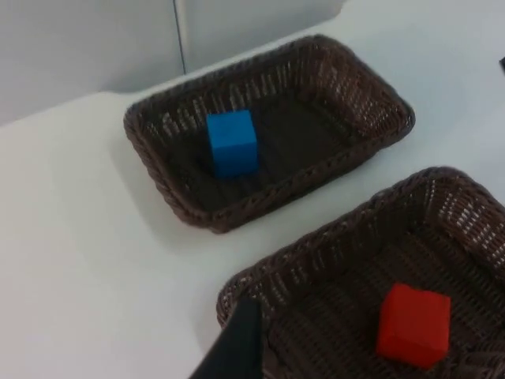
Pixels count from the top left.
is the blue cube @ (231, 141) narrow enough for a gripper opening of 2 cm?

no

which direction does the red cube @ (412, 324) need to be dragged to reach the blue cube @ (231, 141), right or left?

left

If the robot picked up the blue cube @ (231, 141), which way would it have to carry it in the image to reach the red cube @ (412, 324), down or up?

down

